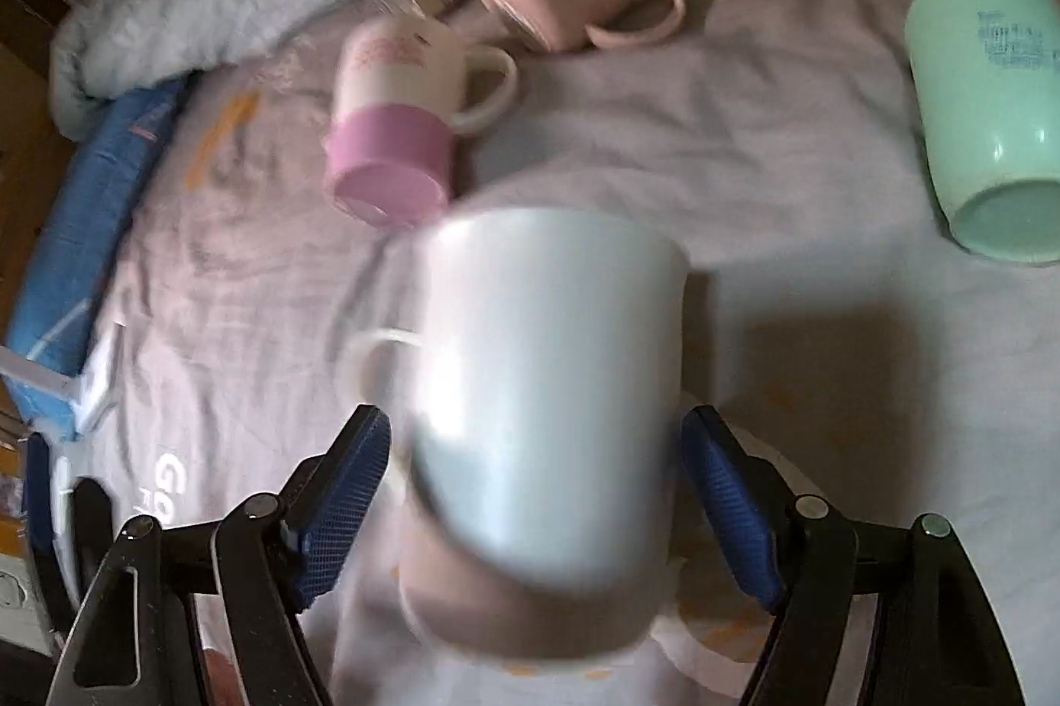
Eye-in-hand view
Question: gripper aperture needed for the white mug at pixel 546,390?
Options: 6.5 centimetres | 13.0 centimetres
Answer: 6.5 centimetres

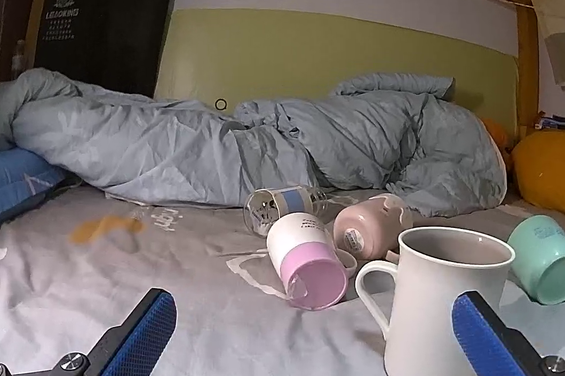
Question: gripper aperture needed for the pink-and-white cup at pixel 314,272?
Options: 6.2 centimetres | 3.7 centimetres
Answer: 6.2 centimetres

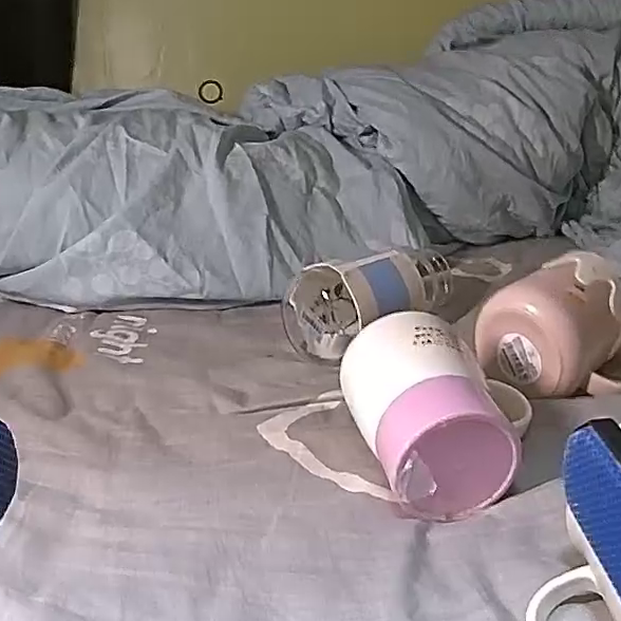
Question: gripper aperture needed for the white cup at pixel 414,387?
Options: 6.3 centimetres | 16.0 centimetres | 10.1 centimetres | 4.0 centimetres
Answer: 6.3 centimetres

